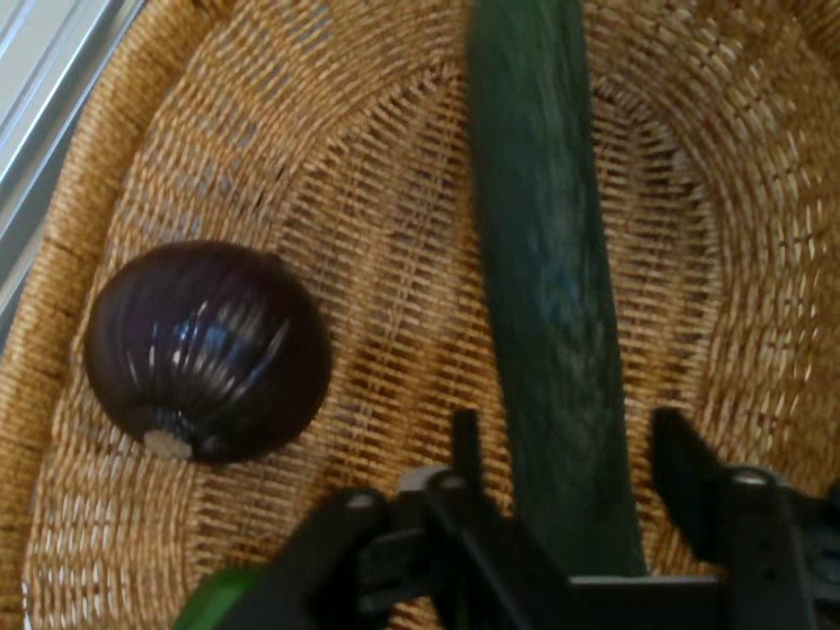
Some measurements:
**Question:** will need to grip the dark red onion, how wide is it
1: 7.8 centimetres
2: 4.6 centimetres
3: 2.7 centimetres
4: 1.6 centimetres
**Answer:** 1: 7.8 centimetres

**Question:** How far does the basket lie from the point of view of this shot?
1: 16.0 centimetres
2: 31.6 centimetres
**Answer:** 2: 31.6 centimetres

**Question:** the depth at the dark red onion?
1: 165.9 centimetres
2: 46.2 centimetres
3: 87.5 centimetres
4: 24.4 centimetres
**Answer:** 4: 24.4 centimetres

